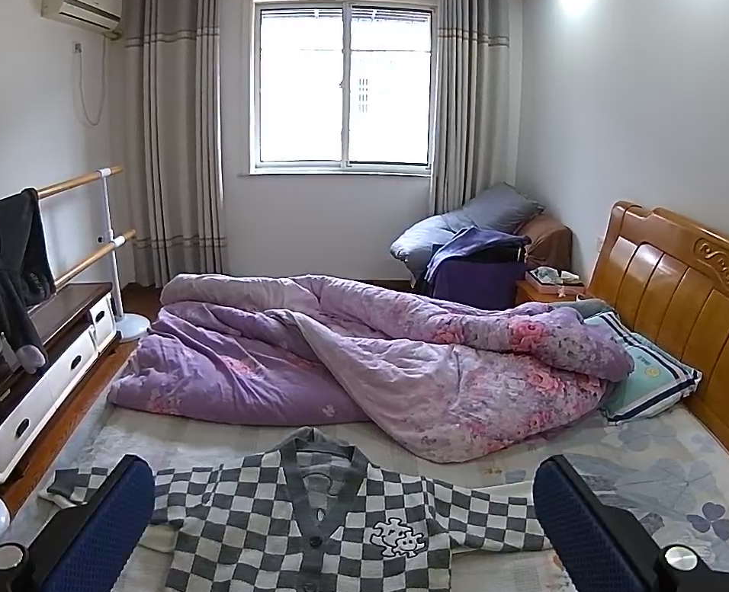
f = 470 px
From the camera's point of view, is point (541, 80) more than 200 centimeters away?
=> Yes.
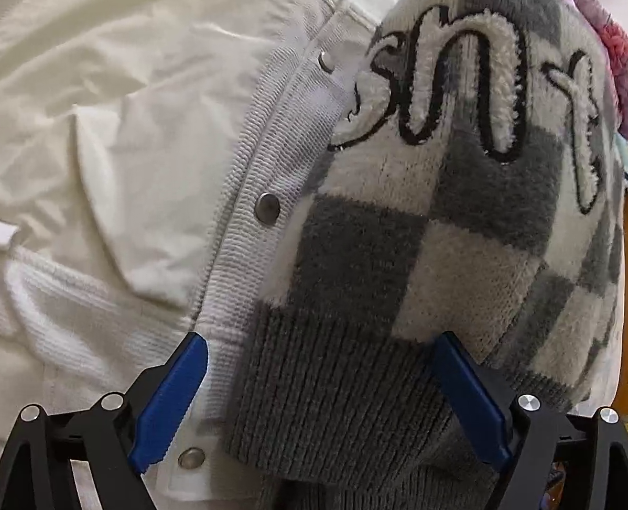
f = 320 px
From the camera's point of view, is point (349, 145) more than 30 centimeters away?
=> No.
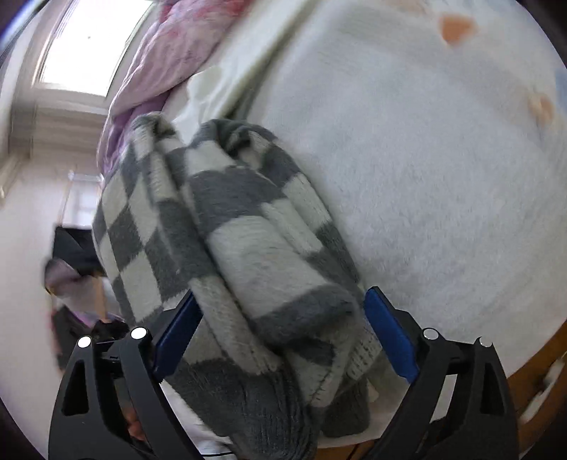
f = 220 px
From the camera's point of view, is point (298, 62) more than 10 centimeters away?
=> Yes.
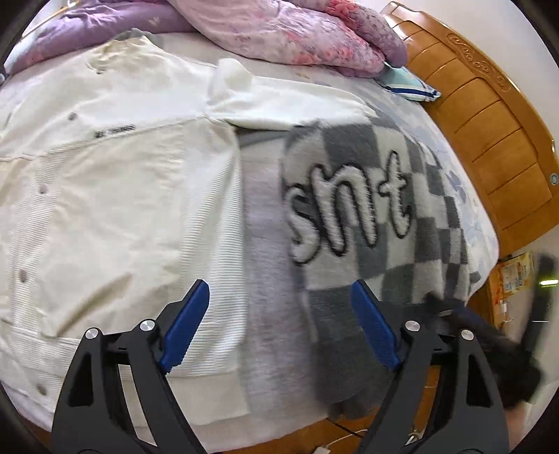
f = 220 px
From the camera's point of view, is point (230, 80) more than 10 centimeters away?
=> Yes.
